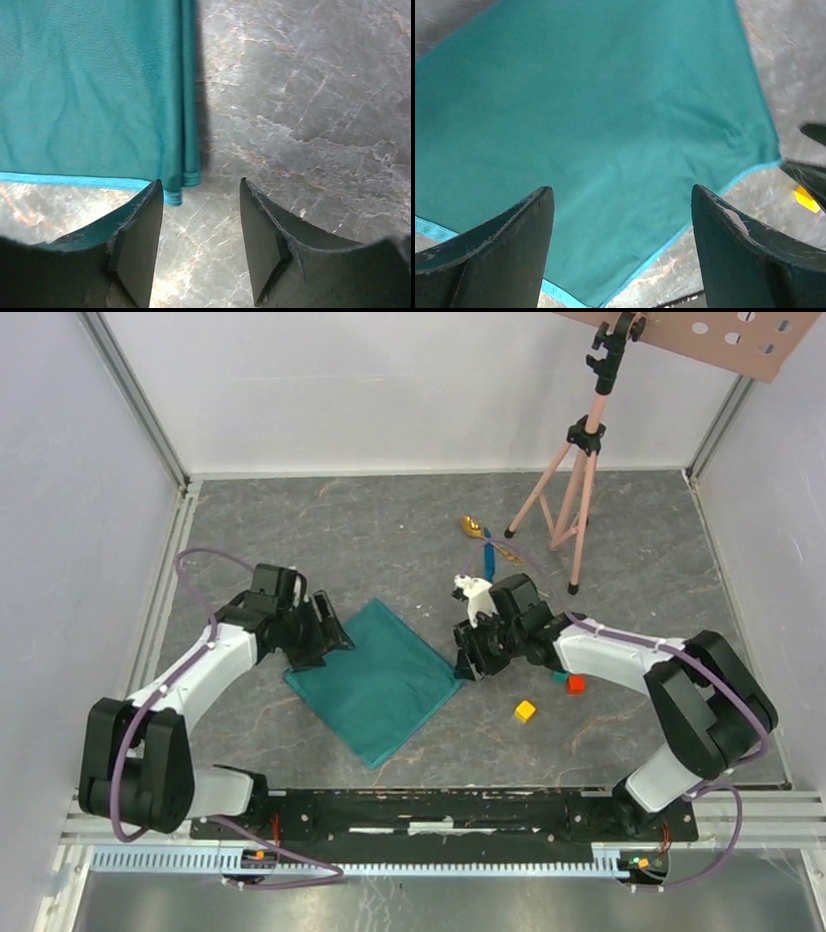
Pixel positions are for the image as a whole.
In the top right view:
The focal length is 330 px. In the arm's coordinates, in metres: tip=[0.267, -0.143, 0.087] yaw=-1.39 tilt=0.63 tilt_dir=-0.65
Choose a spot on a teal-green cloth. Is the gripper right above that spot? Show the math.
Teal-green cloth: at (556, 96)
Spot straight below the gripper: (564, 133)
Error right in the image ≈ -0.004 m
Error up in the image ≈ 0.025 m
Image right, in the arm's axes = (cos(yaw), sin(yaw)) = (cos(-1.39), sin(-1.39)) = (0.180, -0.984)
Image up, in the arm's axes = (-sin(yaw), cos(yaw)) = (0.984, 0.180)
Move = error right × image right + error up × image up = -0.004 × (0.180, -0.984) + 0.025 × (0.984, 0.180) = (0.024, 0.008) m
Goal = tip + move = (0.267, -0.143) + (0.024, 0.008) = (0.291, -0.135) m
Length of the move = √(0.024² + 0.008²) = 0.025 m
Lined up (within 0.02 m)? 0.025 ≥ 0.02, so no
